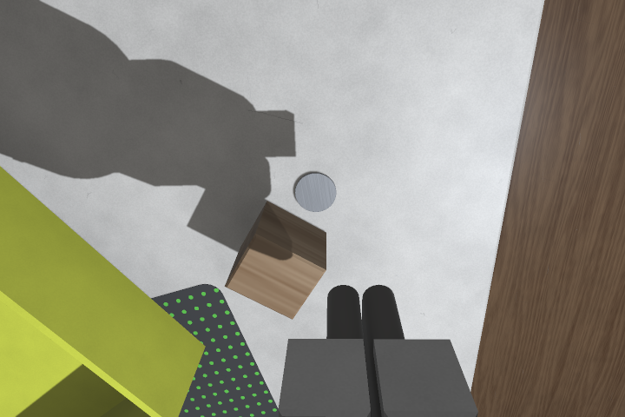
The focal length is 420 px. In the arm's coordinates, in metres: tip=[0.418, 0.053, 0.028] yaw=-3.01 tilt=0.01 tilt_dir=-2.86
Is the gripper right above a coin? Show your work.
Coin: at (315, 192)
Going straight down, the gripper lands at: (349, 222)
Gap right in the picture ≈ -0.019 m
Gap up in the picture ≈ 0.019 m
Picture right, in the arm's axes = (cos(yaw), sin(yaw)) = (cos(-3.01), sin(-3.01)) = (-0.991, -0.131)
Picture up, in the arm's axes = (-sin(yaw), cos(yaw)) = (0.131, -0.991)
Move = gap right × picture right + gap up × picture up = -0.019 × (-0.991, -0.131) + 0.019 × (0.131, -0.991) = (0.021, -0.016) m
Goal = tip + move = (0.418, 0.053) + (0.021, -0.016) = (0.439, 0.037) m
Distance to move = √(0.021² + (-0.016)²) = 0.026 m
Lined up (within 0.02 m)? 0.026 ≥ 0.02, so no
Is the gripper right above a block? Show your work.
Block: at (279, 261)
Going straight down, the gripper lands at: (349, 222)
Gap right in the picture ≈ -0.034 m
Gap up in the picture ≈ 0.000 m
Picture right, in the arm's axes = (cos(yaw), sin(yaw)) = (cos(-3.01), sin(-3.01)) = (-0.991, -0.131)
Picture up, in the arm's axes = (-sin(yaw), cos(yaw)) = (0.131, -0.991)
Move = gap right × picture right + gap up × picture up = -0.034 × (-0.991, -0.131) + 0.000 × (0.131, -0.991) = (0.034, 0.004) m
Goal = tip + move = (0.418, 0.053) + (0.034, 0.004) = (0.452, 0.057) m
Distance to move = √(0.034² + 0.004²) = 0.034 m
Lined up (within 0.02 m)? 0.034 ≥ 0.02, so no
